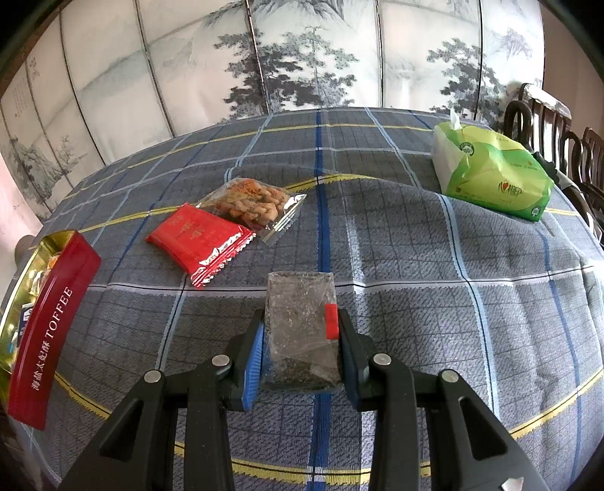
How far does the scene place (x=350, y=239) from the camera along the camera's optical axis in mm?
168

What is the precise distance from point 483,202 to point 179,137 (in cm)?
61.0

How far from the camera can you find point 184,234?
179mm

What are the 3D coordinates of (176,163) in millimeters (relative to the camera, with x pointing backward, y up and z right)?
(-336, 161, -214)

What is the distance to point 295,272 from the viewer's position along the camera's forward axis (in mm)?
122

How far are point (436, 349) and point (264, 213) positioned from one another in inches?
6.11

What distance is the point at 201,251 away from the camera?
0.163 metres

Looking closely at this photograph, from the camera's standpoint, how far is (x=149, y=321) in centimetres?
14.2

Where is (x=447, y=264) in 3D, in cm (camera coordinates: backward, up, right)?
(-14.1, -0.5, 10.4)

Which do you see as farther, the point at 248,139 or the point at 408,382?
the point at 248,139

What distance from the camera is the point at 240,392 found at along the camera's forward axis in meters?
0.065

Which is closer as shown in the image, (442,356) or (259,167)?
(442,356)

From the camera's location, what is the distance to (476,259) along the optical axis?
13.9 cm

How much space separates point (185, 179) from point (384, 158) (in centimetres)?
26.2

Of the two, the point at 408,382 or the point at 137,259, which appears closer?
the point at 408,382

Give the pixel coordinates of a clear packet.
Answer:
(299, 324)

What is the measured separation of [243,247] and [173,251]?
0.060m

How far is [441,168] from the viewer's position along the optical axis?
199 millimetres
